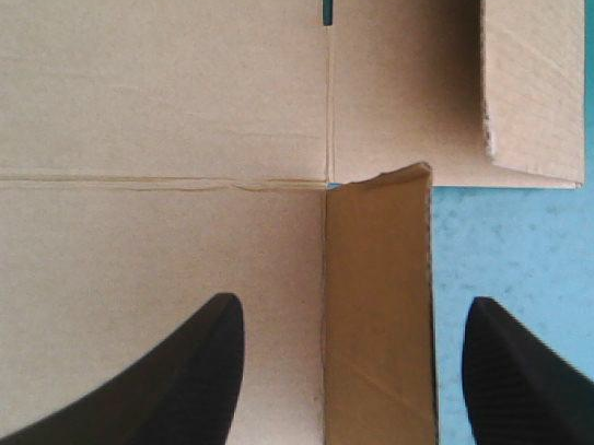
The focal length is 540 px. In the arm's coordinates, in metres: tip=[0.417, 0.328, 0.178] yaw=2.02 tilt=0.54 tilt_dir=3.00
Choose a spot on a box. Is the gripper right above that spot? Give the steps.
Box: pixel (186, 108)
Spot straight below the gripper: (282, 294)
Offset right in the image ~ -0.036 m
Offset up in the image ~ 0.066 m
Image right, in the arm's axes = (cos(yaw), sin(yaw)) = (cos(2.02), sin(2.02)) = (-0.434, 0.901)
Image up, in the arm's axes = (-sin(yaw), cos(yaw)) = (-0.901, -0.434)
Move = offset right * image right + offset up * image up = -0.036 * (-0.434, 0.901) + 0.066 * (-0.901, -0.434) = (-0.044, -0.061) m
Goal = tip + move = (0.417, 0.328) + (-0.044, -0.061) = (0.373, 0.267) m
Distance to move = sqrt((-0.044)**2 + (-0.061)**2) = 0.075 m
Lined up (within 0.02 m)? 0.075 >= 0.02, so no
